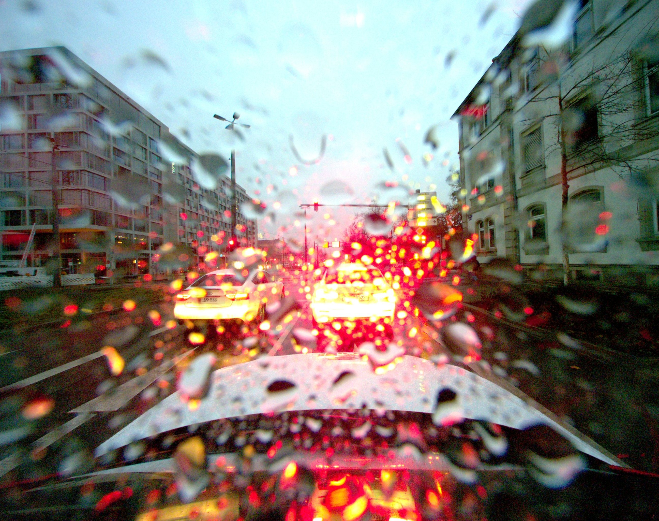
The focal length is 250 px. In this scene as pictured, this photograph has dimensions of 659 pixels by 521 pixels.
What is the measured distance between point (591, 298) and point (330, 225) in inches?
2555

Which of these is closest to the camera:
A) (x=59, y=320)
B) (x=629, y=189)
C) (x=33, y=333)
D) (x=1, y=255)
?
(x=33, y=333)

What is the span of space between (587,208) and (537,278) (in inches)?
146

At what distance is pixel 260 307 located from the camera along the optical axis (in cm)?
598

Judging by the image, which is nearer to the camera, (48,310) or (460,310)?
(460,310)

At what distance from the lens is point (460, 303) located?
8.18 meters

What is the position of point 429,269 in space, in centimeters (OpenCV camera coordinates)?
(1384, 142, 3593)

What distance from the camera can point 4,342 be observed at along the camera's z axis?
509cm

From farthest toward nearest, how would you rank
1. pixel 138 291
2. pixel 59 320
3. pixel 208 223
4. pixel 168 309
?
pixel 208 223 > pixel 138 291 > pixel 59 320 > pixel 168 309

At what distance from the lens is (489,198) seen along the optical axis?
49.9 feet

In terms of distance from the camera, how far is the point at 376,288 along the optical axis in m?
4.98

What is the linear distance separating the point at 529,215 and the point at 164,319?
1571 cm

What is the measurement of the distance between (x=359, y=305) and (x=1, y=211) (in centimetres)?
6549

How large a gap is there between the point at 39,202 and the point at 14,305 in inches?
1817

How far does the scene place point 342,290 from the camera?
5004mm

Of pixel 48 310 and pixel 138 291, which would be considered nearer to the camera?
pixel 48 310

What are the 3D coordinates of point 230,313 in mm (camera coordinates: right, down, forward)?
(-2153, 1109, 5139)

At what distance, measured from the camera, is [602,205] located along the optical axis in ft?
29.3

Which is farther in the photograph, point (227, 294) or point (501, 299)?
point (501, 299)

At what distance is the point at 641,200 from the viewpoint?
7.78m

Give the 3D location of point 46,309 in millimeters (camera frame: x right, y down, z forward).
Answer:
(-10217, 1783, 8758)

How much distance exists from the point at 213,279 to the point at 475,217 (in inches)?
677

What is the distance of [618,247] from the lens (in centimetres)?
845
